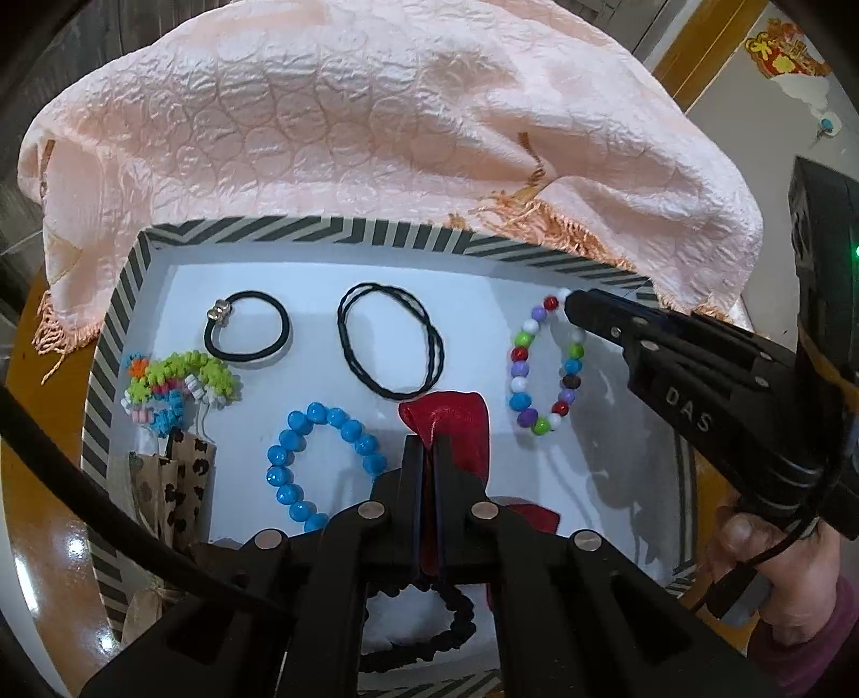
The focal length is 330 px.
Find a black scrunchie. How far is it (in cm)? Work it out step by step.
Position in the image: (436, 347)
Endpoints: (347, 362), (429, 317)
Apparent size = √((429 - 347)² + (362 - 317)²) = 94 px
True size ≈ 4.9 cm
Distance = focal length · true size / apparent size = 330 · 4.9 / 94 = 17.2 cm
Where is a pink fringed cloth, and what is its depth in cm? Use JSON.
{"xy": [502, 117], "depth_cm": 18.5}
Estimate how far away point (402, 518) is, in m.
0.075
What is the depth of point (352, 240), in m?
0.160
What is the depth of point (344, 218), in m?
0.145
